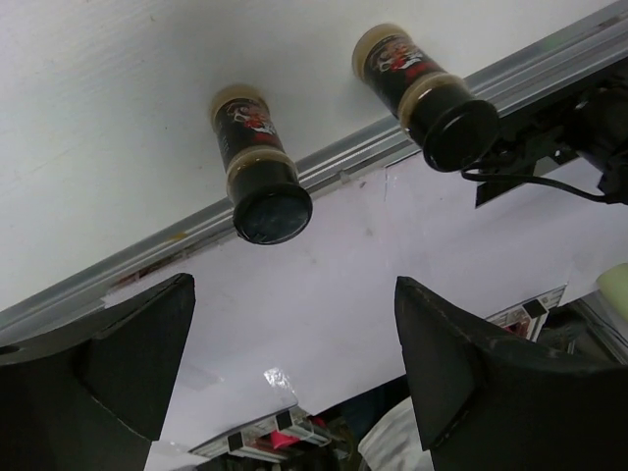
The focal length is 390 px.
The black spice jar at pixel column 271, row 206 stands 105 mm high.
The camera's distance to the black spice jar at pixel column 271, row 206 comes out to 186 mm.
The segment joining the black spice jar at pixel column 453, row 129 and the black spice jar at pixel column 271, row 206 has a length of 96 mm.
